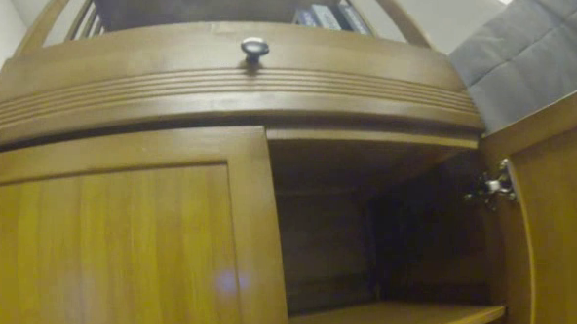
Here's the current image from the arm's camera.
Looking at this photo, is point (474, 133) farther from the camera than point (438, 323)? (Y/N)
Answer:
Y.
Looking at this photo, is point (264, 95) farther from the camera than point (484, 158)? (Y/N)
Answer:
N.
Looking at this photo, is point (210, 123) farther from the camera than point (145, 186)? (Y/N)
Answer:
Y.
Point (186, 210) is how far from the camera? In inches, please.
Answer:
8.9
